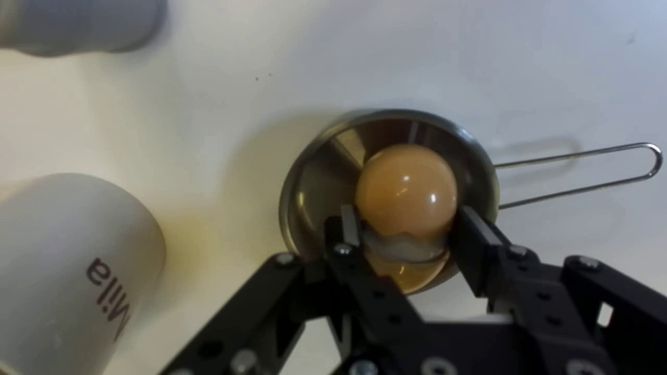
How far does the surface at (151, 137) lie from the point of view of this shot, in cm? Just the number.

18.0

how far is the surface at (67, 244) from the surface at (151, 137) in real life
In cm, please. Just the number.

5.8

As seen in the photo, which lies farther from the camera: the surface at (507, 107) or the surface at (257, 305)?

surface at (507, 107)

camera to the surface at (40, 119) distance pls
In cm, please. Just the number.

17.7

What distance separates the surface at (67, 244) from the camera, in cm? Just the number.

15.3

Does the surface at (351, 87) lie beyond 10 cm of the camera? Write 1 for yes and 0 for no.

1

